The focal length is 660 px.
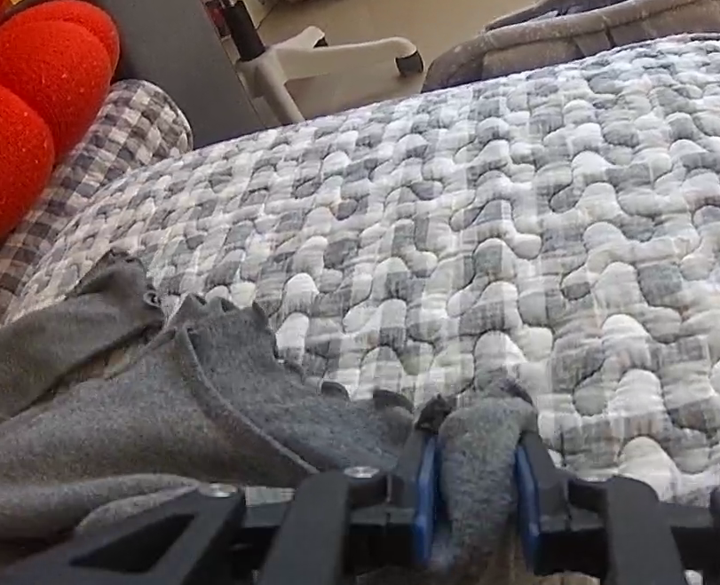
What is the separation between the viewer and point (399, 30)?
58.19 inches

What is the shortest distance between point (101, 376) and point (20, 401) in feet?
0.146

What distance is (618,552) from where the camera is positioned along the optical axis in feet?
0.225

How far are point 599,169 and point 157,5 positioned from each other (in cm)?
62.4

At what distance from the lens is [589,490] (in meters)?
0.091

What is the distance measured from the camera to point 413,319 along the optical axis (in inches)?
10.57

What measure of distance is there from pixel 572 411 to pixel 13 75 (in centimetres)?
50.6

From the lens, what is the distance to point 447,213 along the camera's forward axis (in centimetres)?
30.5

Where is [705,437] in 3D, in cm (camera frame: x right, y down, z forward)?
(10.7, 4.6, 18.3)

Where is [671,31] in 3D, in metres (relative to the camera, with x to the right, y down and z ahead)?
(0.219, -0.191, 0.412)

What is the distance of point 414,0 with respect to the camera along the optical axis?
1589 mm

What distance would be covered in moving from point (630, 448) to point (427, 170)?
0.189m

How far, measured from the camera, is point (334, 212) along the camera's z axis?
343mm

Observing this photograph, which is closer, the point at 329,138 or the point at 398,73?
the point at 329,138

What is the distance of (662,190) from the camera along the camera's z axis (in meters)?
0.260

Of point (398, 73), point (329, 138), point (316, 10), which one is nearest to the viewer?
point (329, 138)

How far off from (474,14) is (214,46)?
2.660ft

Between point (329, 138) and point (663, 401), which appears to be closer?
point (663, 401)

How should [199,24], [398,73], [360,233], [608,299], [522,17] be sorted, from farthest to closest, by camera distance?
[398,73] → [199,24] → [522,17] → [360,233] → [608,299]

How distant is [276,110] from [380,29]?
1.633 feet

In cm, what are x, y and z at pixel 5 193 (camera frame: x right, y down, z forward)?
(-28.2, -7.5, 46.3)

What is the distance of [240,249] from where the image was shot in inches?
13.90

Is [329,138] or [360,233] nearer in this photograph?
[360,233]
